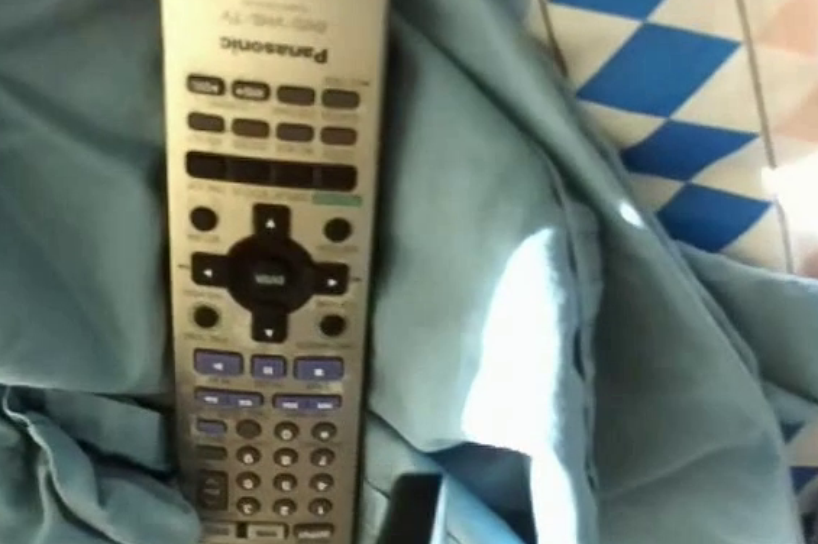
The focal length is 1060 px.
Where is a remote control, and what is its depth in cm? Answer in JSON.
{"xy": [275, 26], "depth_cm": 23.4}
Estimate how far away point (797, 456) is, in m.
0.336
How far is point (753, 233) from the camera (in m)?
0.297
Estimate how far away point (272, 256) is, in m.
0.261
